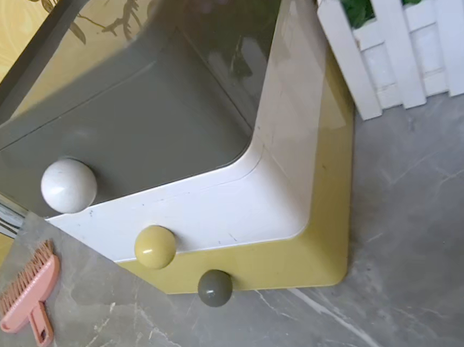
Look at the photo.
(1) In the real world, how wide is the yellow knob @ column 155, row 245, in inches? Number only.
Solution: 1.1
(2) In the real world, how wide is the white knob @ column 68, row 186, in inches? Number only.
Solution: 1.2
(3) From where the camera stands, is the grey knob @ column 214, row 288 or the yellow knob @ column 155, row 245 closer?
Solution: yellow knob
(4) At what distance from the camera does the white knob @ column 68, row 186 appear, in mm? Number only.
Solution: 198
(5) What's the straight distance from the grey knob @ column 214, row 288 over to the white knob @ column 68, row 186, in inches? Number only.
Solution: 5.4
